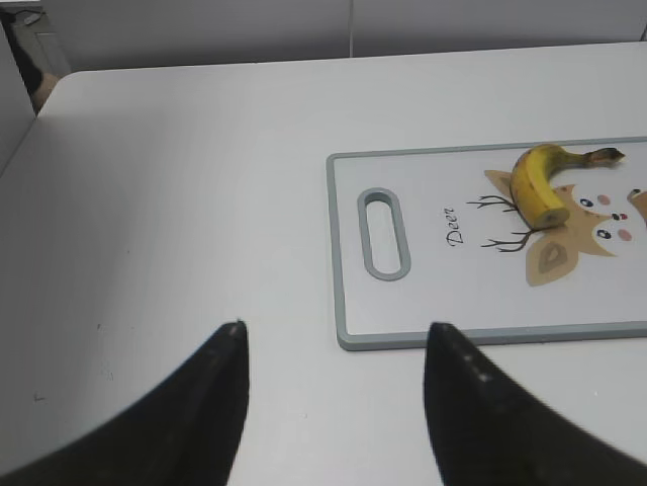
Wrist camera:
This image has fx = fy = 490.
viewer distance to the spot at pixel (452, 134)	556 millimetres
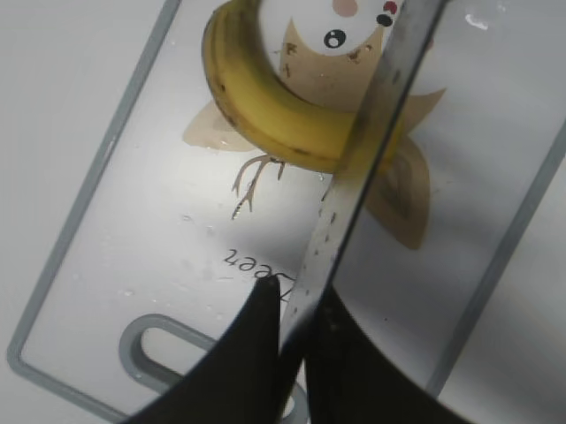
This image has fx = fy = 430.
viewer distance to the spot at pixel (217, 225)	238 millimetres
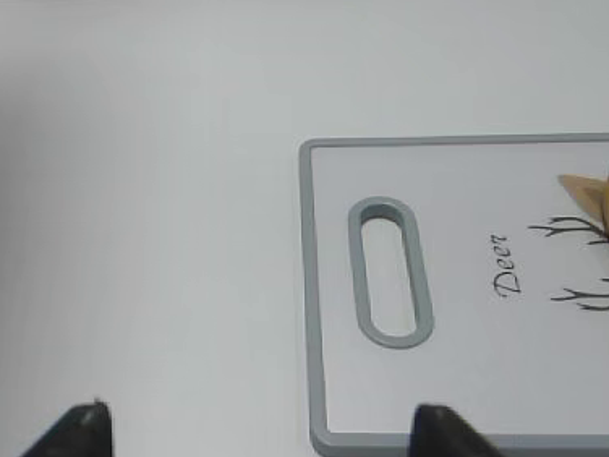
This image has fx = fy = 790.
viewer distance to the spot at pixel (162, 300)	445 millimetres
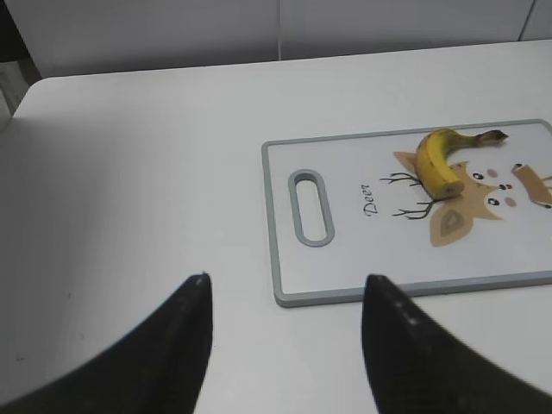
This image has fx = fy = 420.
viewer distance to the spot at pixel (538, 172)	481 millimetres
